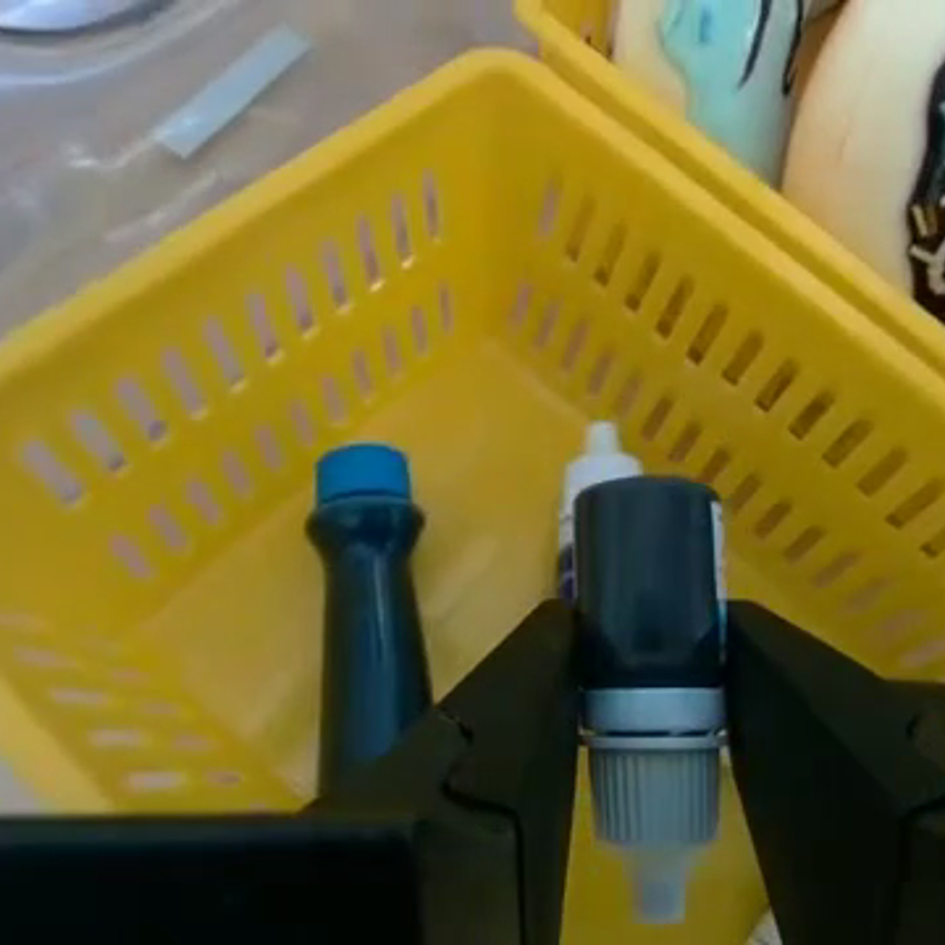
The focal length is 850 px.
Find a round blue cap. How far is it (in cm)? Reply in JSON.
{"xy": [363, 468], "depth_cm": 13.7}
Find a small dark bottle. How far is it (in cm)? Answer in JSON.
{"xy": [363, 523], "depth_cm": 13.4}
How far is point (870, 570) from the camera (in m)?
0.146
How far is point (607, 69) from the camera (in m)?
0.132
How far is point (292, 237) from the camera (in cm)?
11.8
